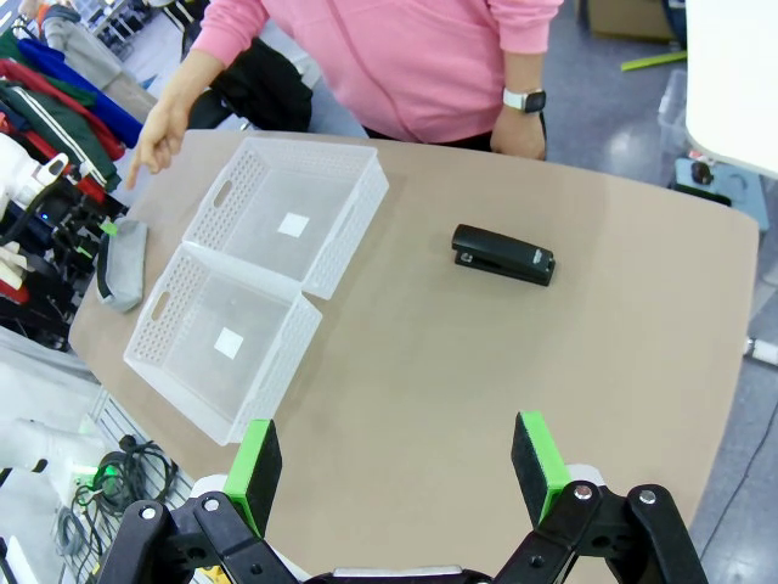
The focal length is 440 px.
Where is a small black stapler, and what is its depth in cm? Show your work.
Location: (484, 250)
Endpoints: (452, 242), (553, 267)
Span in the image = sqrt((553 - 452)**2 + (267 - 242)**2) = 104 px
Real span ~ 11.5 cm
Distance = focal length * real span / span in the image = 440 * 11.5 / 104 = 48.7 cm
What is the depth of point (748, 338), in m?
1.061
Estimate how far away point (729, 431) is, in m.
1.017
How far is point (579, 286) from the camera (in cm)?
46.5
